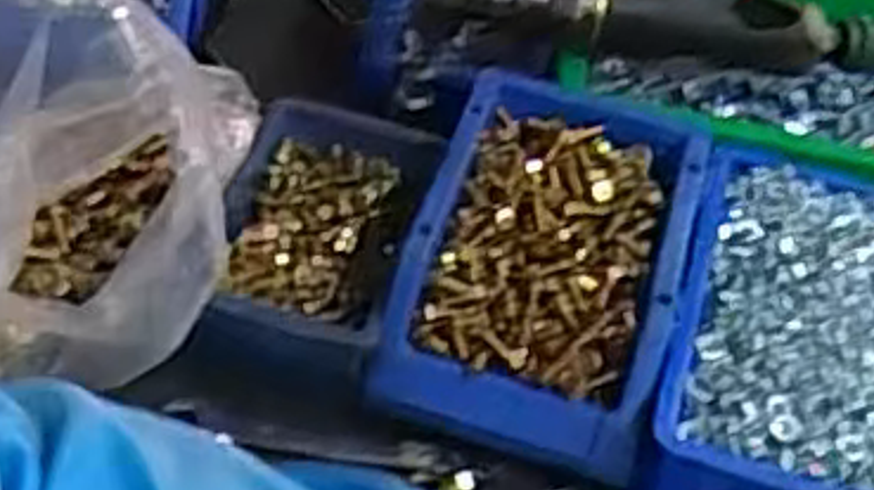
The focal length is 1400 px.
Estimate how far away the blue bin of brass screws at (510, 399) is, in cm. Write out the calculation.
Edges: (593, 93), (488, 448)
Real size ≈ 16.7 cm
Size in the image = √((593 - 488)² + (448 - 93)²) = 370 px
Distance = focal length · real size / size in the image = 1400 · 16.7 / 370 = 63.2 cm
